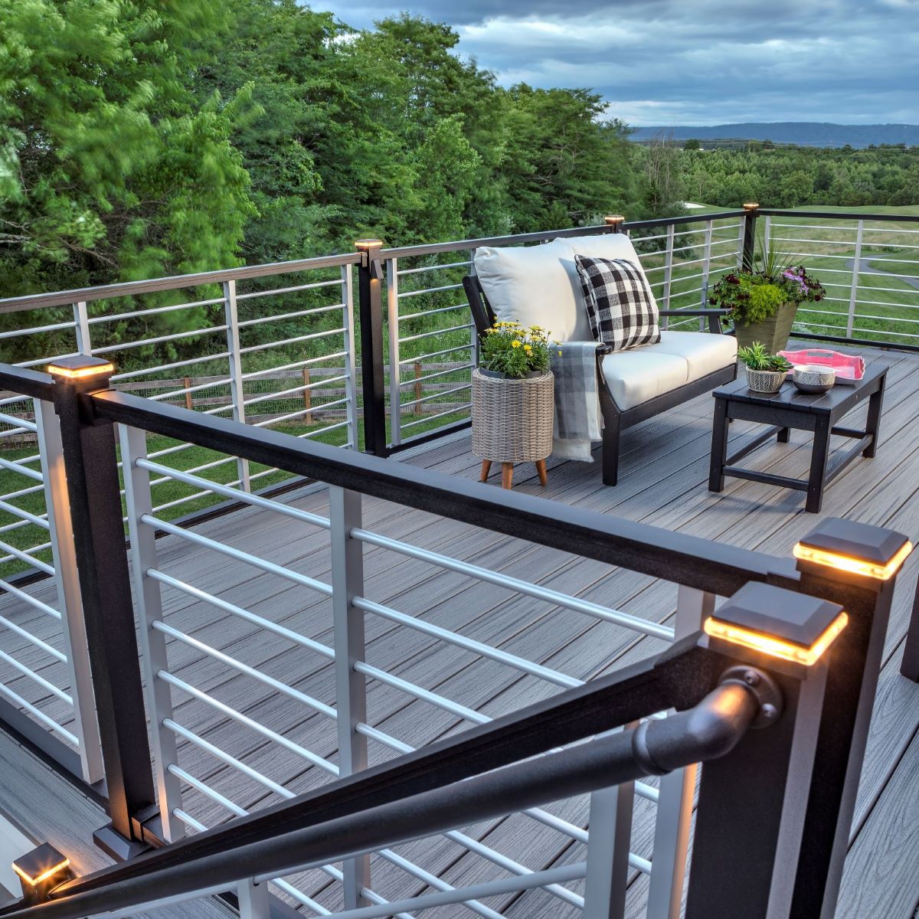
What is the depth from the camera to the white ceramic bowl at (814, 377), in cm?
344.7
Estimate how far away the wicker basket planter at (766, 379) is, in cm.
343.0
